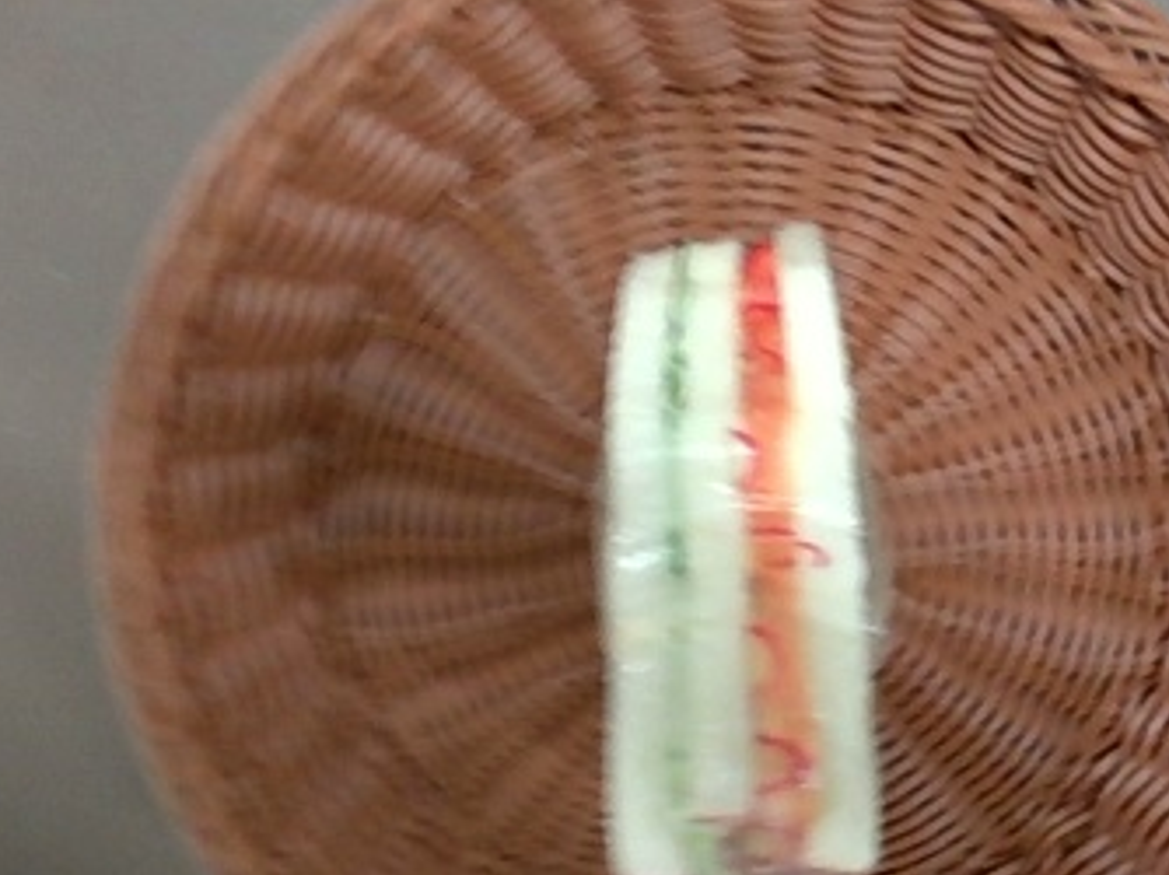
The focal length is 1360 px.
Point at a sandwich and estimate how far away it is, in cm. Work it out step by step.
Position in the image: (740, 575)
Opposite edges: (600, 588), (873, 583)
Size in the image = √((873 - 600)² + (588 - 583)²) = 273 px
Actual size ≈ 5.1 cm
Depth = focal length · actual size / size in the image = 1360 · 5.1 / 273 = 25.4 cm
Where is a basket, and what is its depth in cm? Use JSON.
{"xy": [1146, 358], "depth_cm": 33.3}
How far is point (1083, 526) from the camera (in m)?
0.338
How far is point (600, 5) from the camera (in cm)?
29.8
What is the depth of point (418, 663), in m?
0.353
